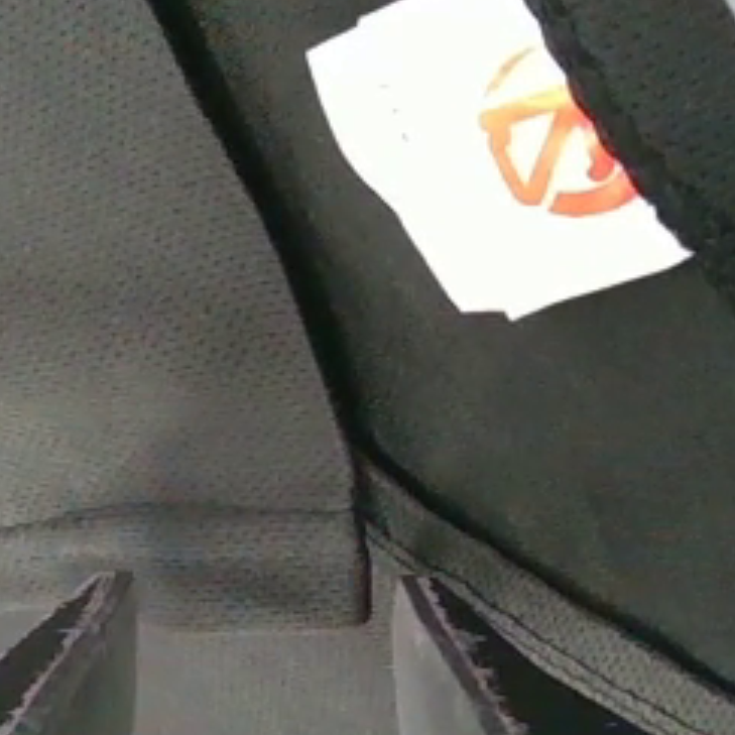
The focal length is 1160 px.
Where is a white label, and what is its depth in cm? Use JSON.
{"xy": [455, 116], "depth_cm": 10.9}
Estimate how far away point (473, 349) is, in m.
0.129
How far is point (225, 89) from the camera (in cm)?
12.6
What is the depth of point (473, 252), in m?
0.119
